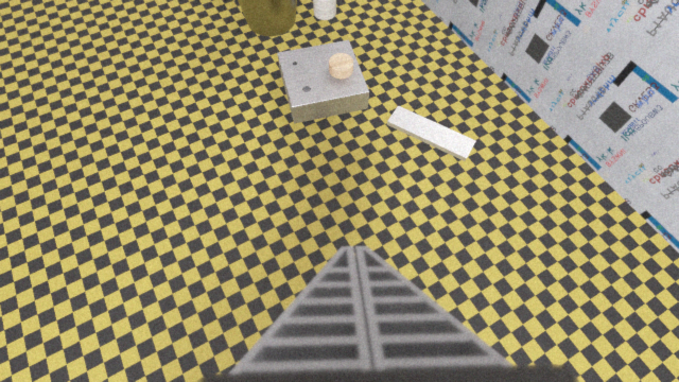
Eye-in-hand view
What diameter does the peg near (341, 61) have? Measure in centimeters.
2

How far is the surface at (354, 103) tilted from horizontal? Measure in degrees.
90

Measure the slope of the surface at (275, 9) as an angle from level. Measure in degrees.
81

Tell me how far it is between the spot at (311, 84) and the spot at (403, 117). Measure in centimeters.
9

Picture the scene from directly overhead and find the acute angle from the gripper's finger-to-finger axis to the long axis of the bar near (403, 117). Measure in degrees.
33

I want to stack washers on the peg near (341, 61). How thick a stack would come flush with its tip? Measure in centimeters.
1

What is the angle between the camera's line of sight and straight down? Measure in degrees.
29

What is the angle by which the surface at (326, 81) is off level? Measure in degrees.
1

